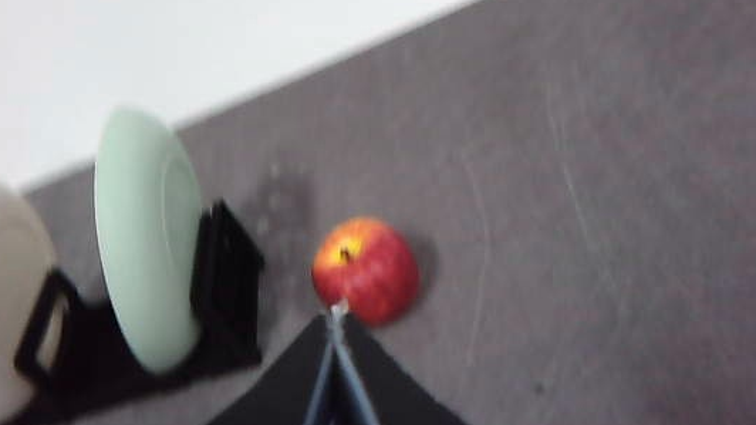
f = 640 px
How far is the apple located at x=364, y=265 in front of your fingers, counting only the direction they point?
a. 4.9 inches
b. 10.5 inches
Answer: b
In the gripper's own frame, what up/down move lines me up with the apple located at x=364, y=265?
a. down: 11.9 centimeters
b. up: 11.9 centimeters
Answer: a
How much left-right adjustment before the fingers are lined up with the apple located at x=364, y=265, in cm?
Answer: Right: 1.9 centimeters.
